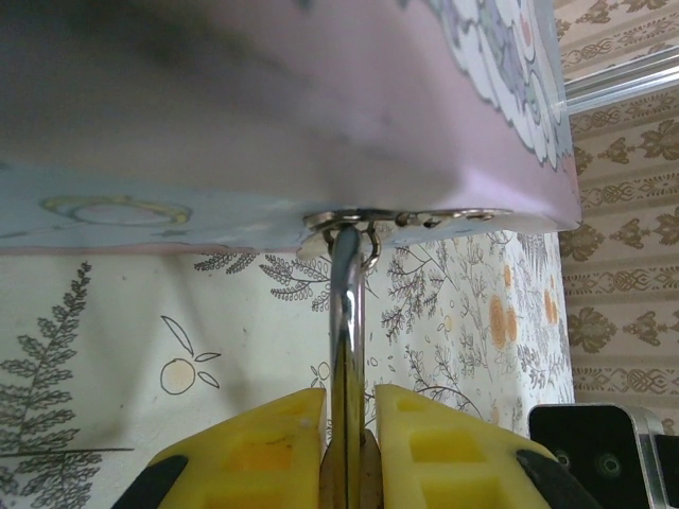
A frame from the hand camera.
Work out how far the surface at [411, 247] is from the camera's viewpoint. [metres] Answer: ~0.197 meters
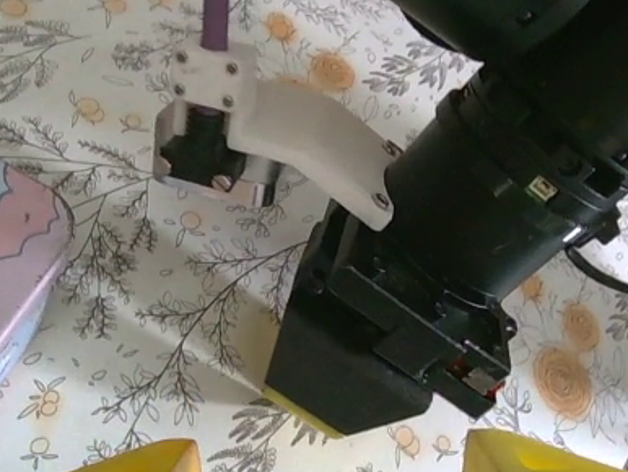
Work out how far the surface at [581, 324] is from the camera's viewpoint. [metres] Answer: ~0.357 meters
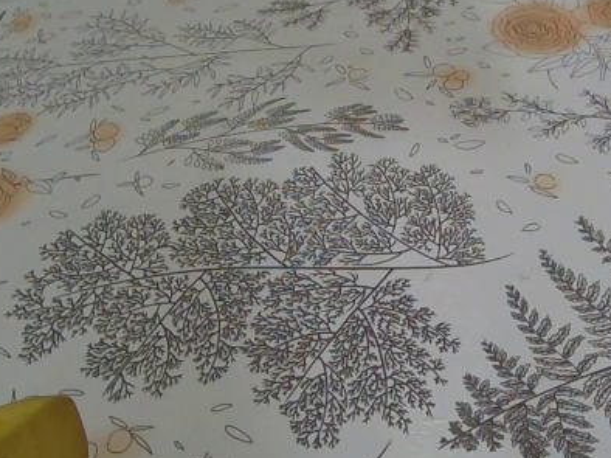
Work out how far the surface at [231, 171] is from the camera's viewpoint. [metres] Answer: ~0.234 meters
